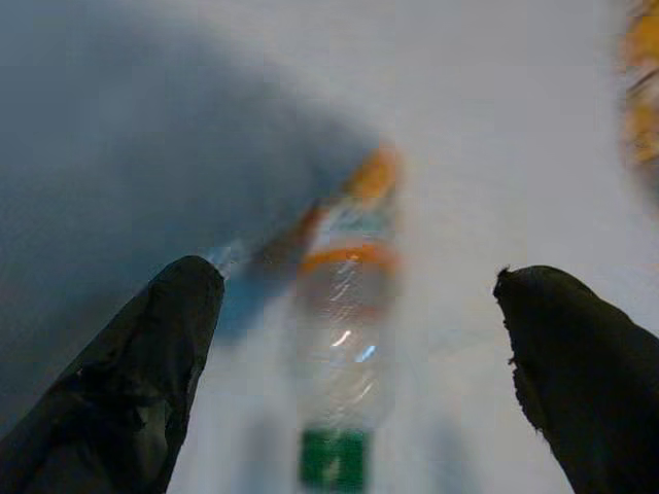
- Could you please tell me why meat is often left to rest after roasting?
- Resting lets the juices settle back through the meat, so less is lost when it is carved.
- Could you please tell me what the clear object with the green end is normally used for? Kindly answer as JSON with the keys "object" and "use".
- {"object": "plastic bottle", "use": "holding drinks or other liquids"}
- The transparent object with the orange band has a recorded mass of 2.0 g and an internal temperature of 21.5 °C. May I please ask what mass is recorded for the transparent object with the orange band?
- Its recorded mass is 2.0 g.
- How much is the distance from the spot at (346, 319) to point (580, 477)?
- 5.7 inches.
- Give the 3D distance separating point (568, 420) and point (170, 353).
- 2.8 inches.
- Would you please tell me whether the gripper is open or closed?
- The gripper is open.
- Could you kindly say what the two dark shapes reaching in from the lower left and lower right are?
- They are the fingers of the gripper.
- Between point (580, 477) and point (313, 338), what's closest to the camera?
- Point (580, 477).
